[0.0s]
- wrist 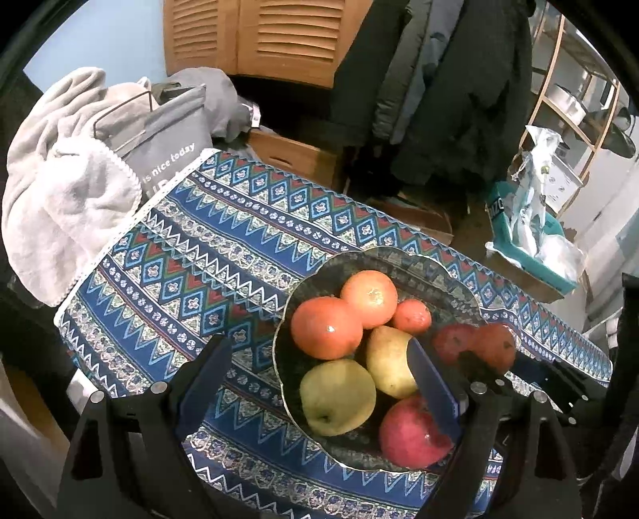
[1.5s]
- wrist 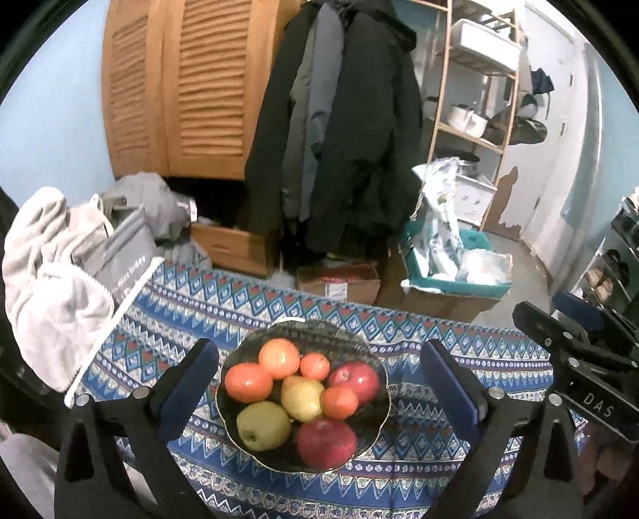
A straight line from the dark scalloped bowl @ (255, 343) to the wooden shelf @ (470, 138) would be 870 mm long.
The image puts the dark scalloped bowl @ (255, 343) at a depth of 359 mm.
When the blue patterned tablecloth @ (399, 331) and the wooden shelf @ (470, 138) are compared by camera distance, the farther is the wooden shelf.
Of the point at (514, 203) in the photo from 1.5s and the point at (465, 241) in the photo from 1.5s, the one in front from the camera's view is the point at (465, 241) in the photo from 1.5s.
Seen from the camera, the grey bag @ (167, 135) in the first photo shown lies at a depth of 303 mm.
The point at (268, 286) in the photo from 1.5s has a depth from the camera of 470 mm.
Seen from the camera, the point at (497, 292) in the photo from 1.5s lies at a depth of 590 mm.
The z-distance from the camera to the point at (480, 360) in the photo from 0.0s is 134 mm.
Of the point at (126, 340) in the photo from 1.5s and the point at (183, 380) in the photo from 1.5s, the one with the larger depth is the point at (126, 340) in the photo from 1.5s.
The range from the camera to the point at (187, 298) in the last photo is 441 mm.
